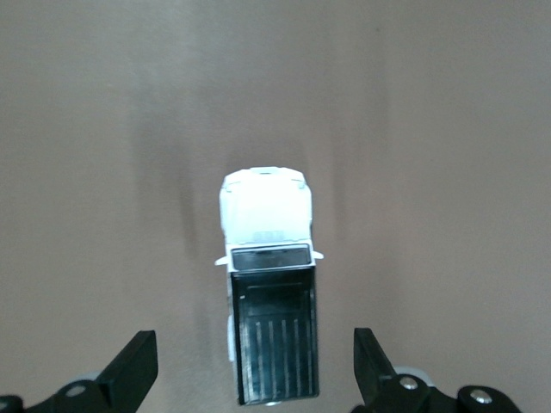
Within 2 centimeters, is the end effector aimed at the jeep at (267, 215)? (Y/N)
N
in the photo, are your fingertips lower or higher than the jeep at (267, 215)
lower
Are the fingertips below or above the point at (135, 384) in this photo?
above
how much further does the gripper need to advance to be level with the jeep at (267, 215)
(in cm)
2.5 centimeters
